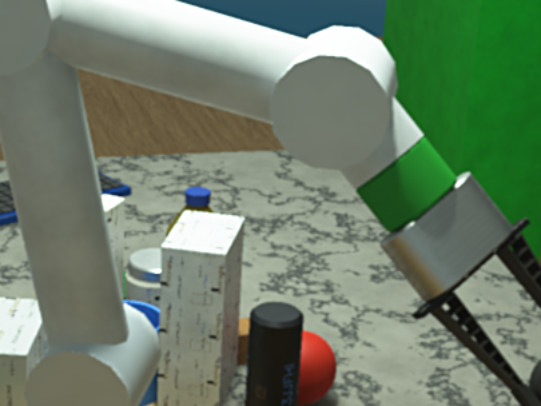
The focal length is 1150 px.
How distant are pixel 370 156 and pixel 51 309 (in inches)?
11.86

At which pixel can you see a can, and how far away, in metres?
(273, 370), 1.119 metres

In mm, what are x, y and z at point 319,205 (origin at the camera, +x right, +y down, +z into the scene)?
(76, 3, 1786)

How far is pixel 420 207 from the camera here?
0.927 metres

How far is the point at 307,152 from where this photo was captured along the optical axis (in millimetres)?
927

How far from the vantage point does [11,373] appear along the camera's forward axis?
114.3 centimetres

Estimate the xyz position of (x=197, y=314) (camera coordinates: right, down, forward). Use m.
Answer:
(-0.074, 0.112, 1.154)

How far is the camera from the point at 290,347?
111.6cm

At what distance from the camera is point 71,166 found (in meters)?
0.946

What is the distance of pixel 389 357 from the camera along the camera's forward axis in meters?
1.335

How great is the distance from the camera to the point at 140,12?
90.9cm

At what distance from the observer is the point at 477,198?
37.40 inches
